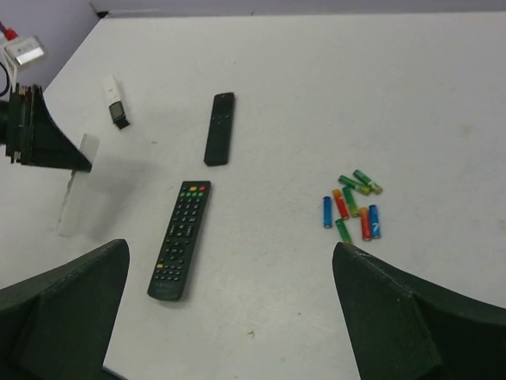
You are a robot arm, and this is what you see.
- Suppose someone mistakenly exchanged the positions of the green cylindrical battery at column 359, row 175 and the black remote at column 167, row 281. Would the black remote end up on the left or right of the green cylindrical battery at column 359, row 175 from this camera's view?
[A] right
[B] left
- A
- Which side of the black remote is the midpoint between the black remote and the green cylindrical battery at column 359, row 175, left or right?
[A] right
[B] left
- A
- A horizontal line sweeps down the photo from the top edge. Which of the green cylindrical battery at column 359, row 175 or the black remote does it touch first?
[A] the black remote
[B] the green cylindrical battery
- B
